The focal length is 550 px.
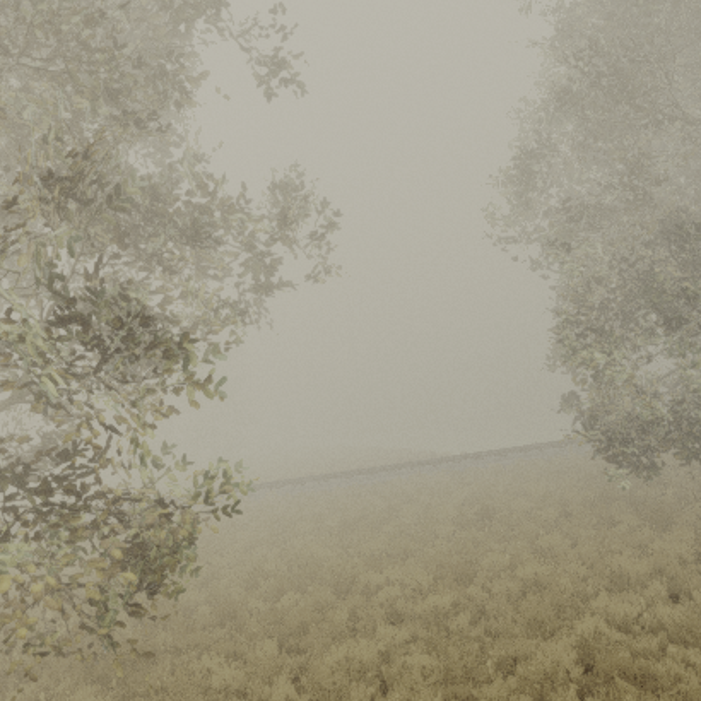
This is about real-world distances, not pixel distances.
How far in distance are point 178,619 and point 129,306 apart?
20.7 feet

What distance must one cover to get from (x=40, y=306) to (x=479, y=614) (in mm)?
8500

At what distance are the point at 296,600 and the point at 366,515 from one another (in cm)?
809

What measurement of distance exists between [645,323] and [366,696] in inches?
414

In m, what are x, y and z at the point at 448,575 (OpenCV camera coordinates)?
(1.95, 4.34, 10.66)

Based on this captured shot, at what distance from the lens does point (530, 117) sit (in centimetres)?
2002

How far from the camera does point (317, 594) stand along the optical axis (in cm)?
1058

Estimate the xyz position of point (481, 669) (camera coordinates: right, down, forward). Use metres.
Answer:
(1.84, 4.40, 7.63)

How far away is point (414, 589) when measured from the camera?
11.3 metres

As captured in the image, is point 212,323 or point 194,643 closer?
point 212,323

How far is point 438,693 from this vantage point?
6.83 meters

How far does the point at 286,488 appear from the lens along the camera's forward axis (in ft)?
92.9

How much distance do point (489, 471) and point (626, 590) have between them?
15870 mm

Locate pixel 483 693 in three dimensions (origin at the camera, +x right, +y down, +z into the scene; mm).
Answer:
(1627, 4130, 6663)

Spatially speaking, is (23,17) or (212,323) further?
(212,323)

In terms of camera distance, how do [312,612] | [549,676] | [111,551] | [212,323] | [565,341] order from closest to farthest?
1. [549,676]
2. [111,551]
3. [212,323]
4. [312,612]
5. [565,341]

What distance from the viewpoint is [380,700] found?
6912mm

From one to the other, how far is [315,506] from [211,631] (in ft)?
38.0

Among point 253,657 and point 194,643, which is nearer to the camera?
point 253,657

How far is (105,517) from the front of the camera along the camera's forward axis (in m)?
7.21

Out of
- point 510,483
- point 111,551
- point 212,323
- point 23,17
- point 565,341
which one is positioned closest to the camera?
point 23,17
